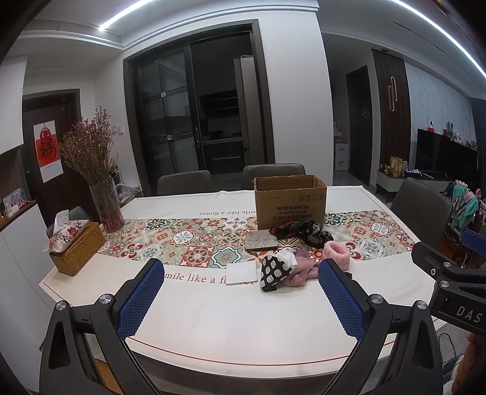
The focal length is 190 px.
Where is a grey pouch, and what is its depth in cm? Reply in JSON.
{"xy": [261, 240], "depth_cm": 56.5}
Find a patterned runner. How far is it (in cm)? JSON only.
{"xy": [188, 240], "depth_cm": 63.0}
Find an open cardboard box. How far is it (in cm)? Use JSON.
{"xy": [290, 199], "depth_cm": 56.1}
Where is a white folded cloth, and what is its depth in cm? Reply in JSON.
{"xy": [241, 273], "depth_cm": 46.6}
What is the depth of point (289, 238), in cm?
57.8
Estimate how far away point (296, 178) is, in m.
0.675
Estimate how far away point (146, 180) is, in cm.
204.3
